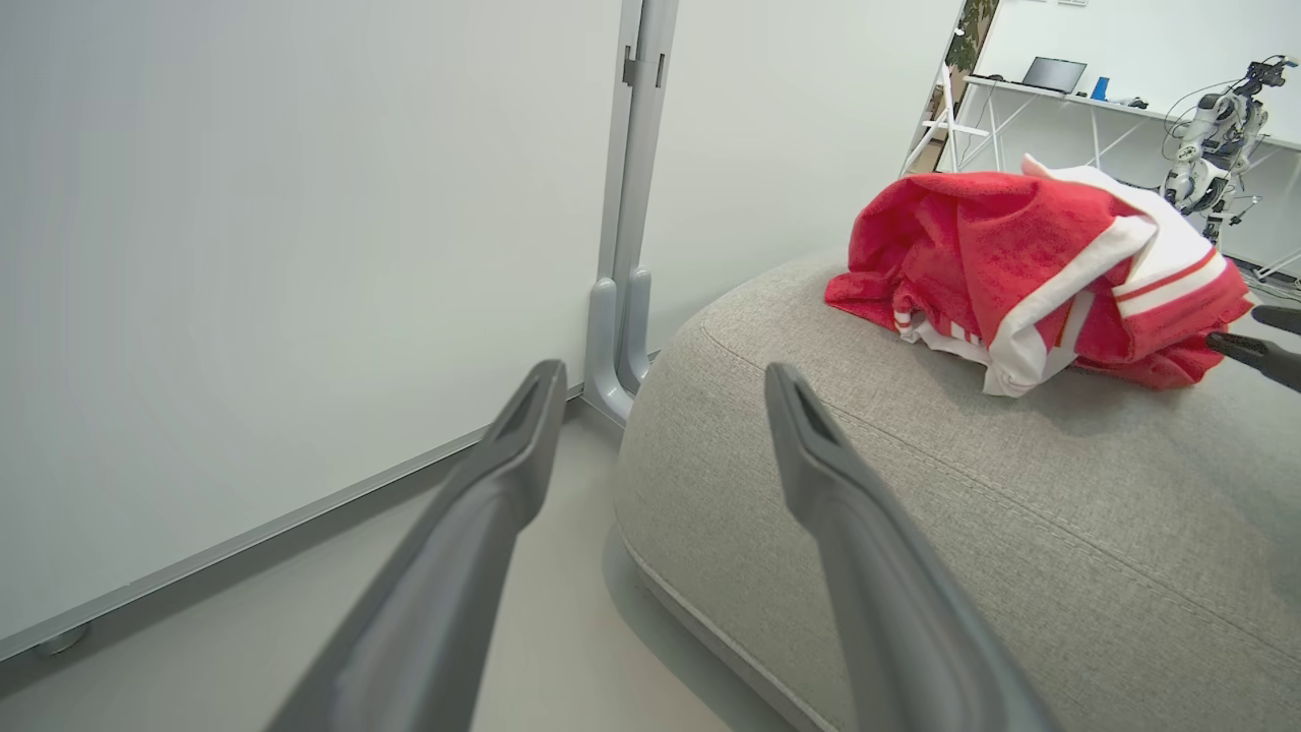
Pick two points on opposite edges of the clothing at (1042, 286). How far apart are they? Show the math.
Actual size ≈ 13.4 cm
Edge pixels: (996, 395), (1094, 169)
Size in pixels = √((1094 − 996)² + (395 − 169)²) = 246 px
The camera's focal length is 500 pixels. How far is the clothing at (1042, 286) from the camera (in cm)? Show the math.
Distance = focal length × actual size ÷ size in pixels = 500 × 13.4 ÷ 246 = 27.2 cm
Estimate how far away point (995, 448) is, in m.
0.273
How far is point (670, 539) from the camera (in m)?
0.393
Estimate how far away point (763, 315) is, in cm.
37.6
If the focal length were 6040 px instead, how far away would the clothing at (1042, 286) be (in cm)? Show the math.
Distance = focal length × actual size ÷ size in pixels = 6040 × 13.4 ÷ 246 = 329.0 cm
